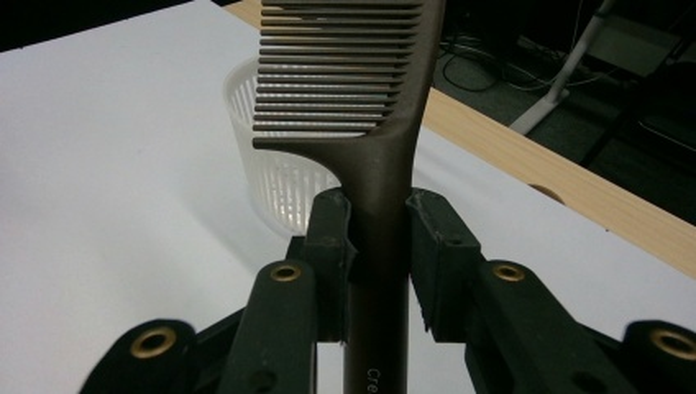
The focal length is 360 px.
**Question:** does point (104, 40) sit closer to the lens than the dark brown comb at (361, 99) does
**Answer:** No.

